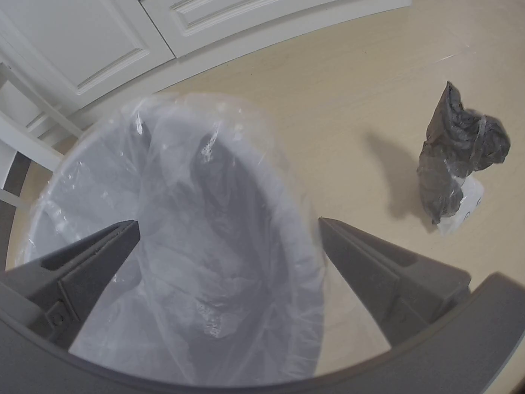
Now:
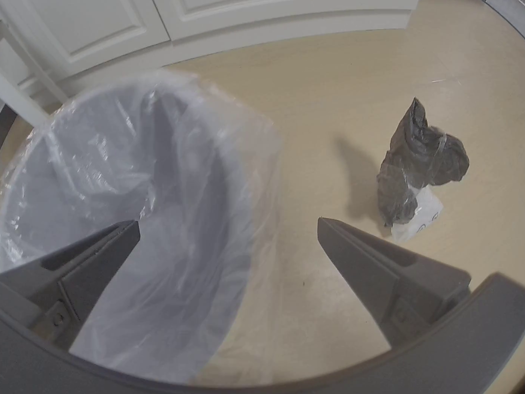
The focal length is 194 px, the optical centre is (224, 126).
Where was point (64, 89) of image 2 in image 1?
[76, 122]
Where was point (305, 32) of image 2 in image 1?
[311, 26]
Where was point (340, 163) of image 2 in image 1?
[374, 160]
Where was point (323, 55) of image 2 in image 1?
[335, 48]
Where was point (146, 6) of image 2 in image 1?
[145, 27]
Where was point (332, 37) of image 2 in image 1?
[340, 28]
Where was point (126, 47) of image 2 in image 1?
[132, 72]
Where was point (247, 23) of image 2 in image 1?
[251, 27]
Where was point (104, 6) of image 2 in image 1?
[103, 34]
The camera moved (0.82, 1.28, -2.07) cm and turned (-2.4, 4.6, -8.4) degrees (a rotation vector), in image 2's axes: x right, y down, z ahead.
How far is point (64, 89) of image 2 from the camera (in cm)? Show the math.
Match in image 1: (76, 122)
Lens distortion: too large to triangulate
Depth by eye ≈ 61.1 cm
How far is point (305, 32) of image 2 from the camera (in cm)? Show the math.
Match in image 1: (311, 26)
Lens distortion: too large to triangulate
Depth by eye ≈ 52.5 cm
